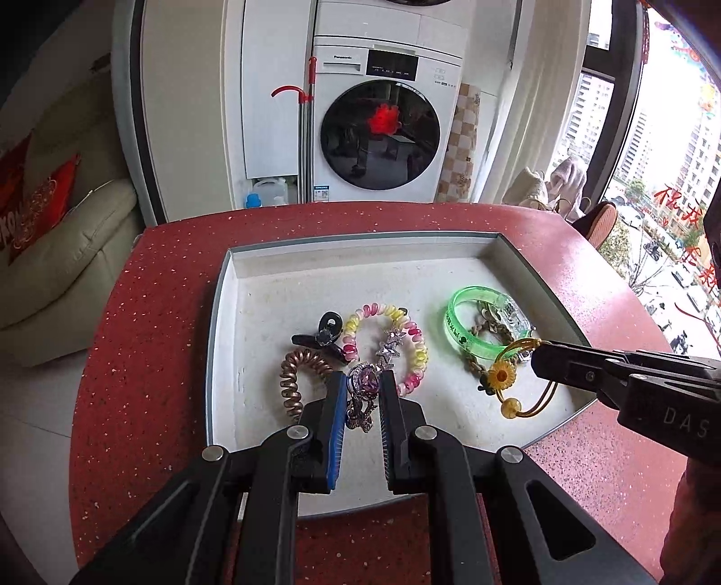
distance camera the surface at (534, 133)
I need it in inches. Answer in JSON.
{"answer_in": 31.0}

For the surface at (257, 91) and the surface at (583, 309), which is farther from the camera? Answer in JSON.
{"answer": "surface at (257, 91)"}

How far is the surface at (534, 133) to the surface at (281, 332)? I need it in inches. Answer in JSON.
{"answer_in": 46.6}

